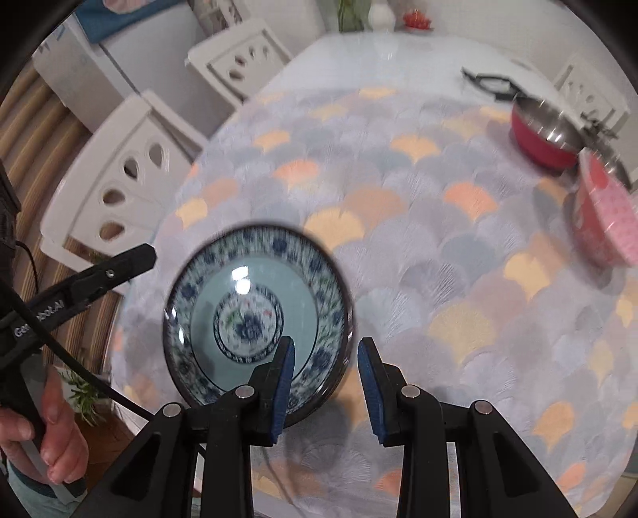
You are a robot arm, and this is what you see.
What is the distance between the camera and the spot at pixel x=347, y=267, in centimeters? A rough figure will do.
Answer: Depth: 21 cm.
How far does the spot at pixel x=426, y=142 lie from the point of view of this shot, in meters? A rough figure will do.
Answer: Roughly 0.24 m.
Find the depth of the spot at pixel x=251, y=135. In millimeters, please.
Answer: It's about 309 mm away.
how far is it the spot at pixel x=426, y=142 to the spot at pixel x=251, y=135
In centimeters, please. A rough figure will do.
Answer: Around 24 cm.
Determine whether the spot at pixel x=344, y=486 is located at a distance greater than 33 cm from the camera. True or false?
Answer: false
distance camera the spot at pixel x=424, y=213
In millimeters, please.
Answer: It's 208 mm away.
